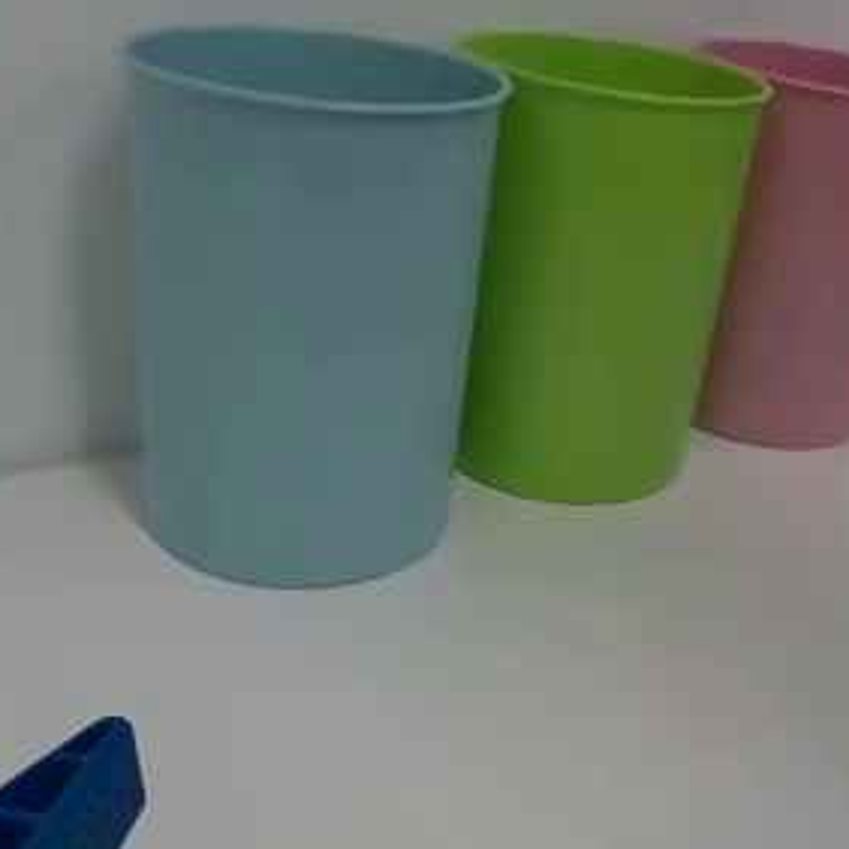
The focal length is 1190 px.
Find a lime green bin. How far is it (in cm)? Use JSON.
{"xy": [615, 206], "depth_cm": 53.7}
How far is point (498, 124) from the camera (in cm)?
52.0
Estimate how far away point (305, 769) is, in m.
0.417
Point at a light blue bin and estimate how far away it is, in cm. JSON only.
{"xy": [305, 260], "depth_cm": 44.6}
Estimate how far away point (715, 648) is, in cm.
51.5
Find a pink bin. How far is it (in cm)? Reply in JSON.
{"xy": [841, 179], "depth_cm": 62.6}
